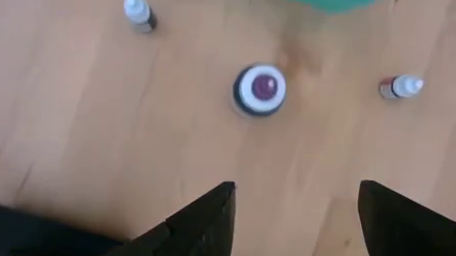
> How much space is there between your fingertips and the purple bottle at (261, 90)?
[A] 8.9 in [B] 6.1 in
[B] 6.1 in
